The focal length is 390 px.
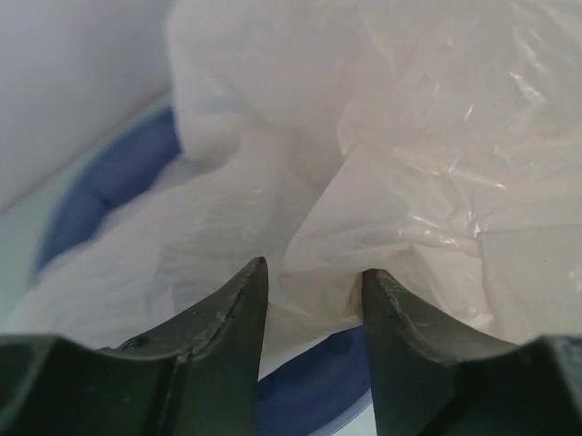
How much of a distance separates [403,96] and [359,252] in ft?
0.35

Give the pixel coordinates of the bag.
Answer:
(476,182)

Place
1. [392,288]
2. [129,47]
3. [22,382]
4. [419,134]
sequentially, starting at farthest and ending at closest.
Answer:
[129,47]
[419,134]
[392,288]
[22,382]

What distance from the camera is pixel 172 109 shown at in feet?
0.97

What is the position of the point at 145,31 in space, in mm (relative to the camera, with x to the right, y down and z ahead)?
(-213, -276, 590)

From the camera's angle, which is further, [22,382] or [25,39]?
[25,39]

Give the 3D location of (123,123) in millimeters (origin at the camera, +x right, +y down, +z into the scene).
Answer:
(-267, -150, 642)

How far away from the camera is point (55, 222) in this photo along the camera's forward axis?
0.857 feet

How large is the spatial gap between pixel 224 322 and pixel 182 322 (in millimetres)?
10

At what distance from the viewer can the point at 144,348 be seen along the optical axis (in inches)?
2.72

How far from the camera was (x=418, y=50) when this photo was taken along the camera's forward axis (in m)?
0.21

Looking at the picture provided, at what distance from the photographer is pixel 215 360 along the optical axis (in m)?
0.07

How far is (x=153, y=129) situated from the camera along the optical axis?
0.30 metres

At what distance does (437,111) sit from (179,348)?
0.635 ft

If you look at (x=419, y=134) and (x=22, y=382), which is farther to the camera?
(x=419, y=134)

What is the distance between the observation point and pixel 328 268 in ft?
0.50

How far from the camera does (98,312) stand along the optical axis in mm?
225
